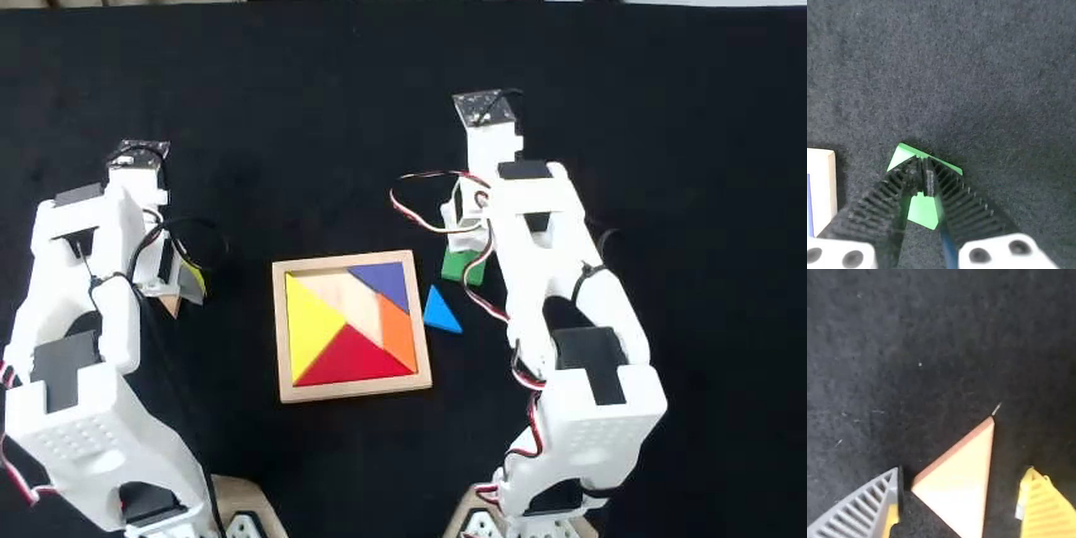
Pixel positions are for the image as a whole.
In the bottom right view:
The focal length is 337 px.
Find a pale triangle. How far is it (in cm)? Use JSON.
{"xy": [959, 483], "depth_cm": 11.0}
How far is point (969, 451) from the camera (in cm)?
10.6
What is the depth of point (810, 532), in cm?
9.2
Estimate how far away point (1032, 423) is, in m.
0.105
